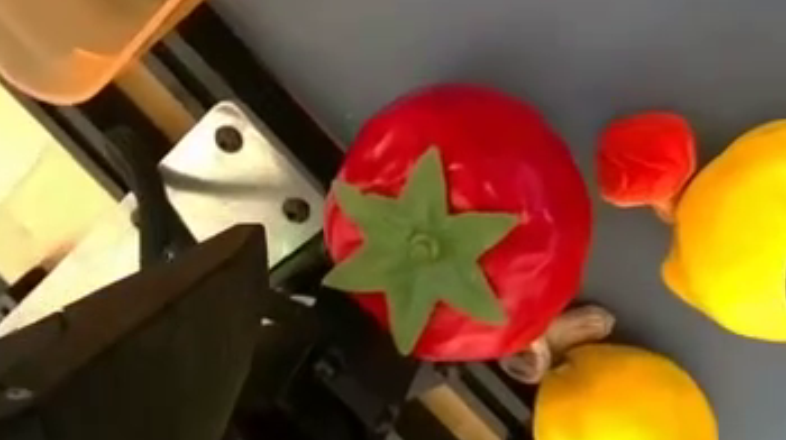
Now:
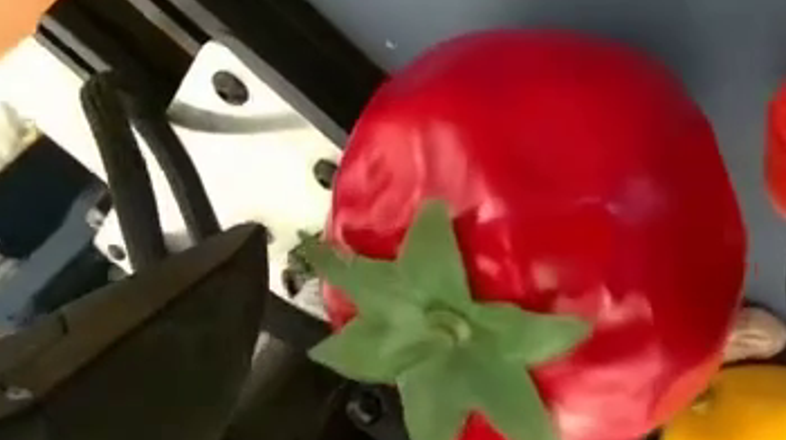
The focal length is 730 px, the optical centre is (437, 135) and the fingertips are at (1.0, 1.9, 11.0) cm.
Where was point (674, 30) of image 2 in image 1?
[538, 96]
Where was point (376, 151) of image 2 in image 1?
[383, 139]
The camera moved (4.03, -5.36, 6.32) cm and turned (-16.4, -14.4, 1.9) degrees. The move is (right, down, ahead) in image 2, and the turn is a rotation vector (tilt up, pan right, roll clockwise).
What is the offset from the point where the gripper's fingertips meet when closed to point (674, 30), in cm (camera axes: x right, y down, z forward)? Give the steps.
Same point in image 1: (538, 96)
Lens distortion: small
Corrected for the turn = (538, 96) rotated by (16.4, 14.4, -1.9) degrees = (745, -143)
Disparity in y = -143 − 30 = -173 px
Pixels from centre = -143 − 135 = -278 px
Depth = (focal length × move down − pixels from centre × move ahead) ÷ disparity = (730 × (-5.36) − (-278) × 6.32) ÷ (-173) = (-3912.8 − (-1756.96)) ÷ (-173) = -2155.84 ÷ (-173) = 12.5 cm
Right of the camera = (x − centre x) × depth ÷ focal length = (674 − 437) × 12.5 ÷ 730 = 4.1 cm
Down from the camera = (y − centre y) × depth ÷ focal length = (30 − 135) × 12.5 ÷ 730 = -1.8 cm
Offset = (right, down, depth) − fingertips = (4.1, -1.8, 12.5) − (1.0, 1.9, 11.0) = (3.1, -3.7, 1.5) cm
Between the fingers? no
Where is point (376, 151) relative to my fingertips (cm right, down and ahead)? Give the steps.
Same point in image 1: (383, 139)
Lens distortion: small
Corrected for the turn = (383, 139) rotated by (16.4, 14.4, -1.9) degrees = (567, -79)
Disparity in y = -79 − 151 = -230 px
Pixels from centre = -79 − 135 = -214 px
Depth = (focal length × move down − pixels from centre × move ahead) ÷ disparity = (730 × (-5.36) − (-214) × 6.32) ÷ (-230) = (-3912.8 − (-1352.48)) ÷ (-230) = -2560.32 ÷ (-230) = 11.1 cm
Right of the camera = (x − centre x) × depth ÷ focal length = (376 − 437) × 11.1 ÷ 730 = -0.9 cm
Down from the camera = (y − centre y) × depth ÷ focal length = (151 − 135) × 11.1 ÷ 730 = 0.2 cm
Offset = (right, down, depth) − fingertips = (-0.9, 0.2, 11.1) − (1.0, 1.9, 11.0) = (-1.9, -1.7, 0.1) cm
Between the fingers? maybe
